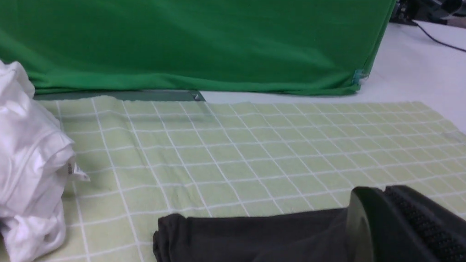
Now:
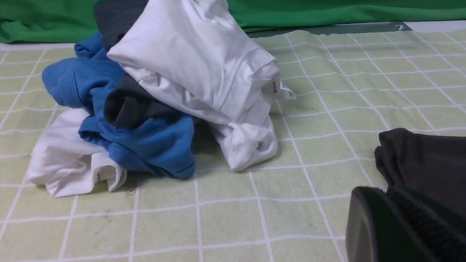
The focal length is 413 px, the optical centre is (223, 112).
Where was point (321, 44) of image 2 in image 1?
[125, 111]
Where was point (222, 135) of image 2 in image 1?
[7, 227]
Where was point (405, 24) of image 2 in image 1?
[200, 93]
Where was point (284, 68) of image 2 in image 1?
[85, 139]
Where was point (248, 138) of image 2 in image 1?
[33, 233]
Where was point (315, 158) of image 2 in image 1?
[100, 244]
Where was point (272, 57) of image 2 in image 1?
[68, 141]
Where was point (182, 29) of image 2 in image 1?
out of view
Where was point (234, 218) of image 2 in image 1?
out of view
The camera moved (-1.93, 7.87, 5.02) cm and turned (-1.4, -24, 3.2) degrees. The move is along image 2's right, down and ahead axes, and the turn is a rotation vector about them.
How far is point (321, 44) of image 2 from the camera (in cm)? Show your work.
Match in image 1: (125, 111)
Lens distortion: small
With the camera's turn undone = (125, 111) rotated by (1.4, 24, -3.2) degrees = (300, 101)
Shift in y = 101 - 44 = 57 px
Pixels from centre = 101 - 112 = -11 px
Depth = (focal length * move down - pixels from centre * move ahead) / shift = (413 * 7.87 - (-11) * 5.02) / 57 = (3250.31 - (-55.22)) / 57 = 3305.53 / 57 = 58.0 cm
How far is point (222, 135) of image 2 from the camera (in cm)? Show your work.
Match in image 1: (7, 227)
Lens distortion: small
With the camera's turn undone = (7, 227) rotated by (1.4, 24, -3.2) degrees = (203, 210)
Shift in y = 210 - 135 = 75 px
Pixels from centre = 210 - 112 = 98 px
Depth = (focal length * move down - pixels from centre * move ahead) / shift = (413 * 7.87 - 98 * 5.02) / 75 = (3250.31 - 491.96) / 75 = 2758.35 / 75 = 36.8 cm
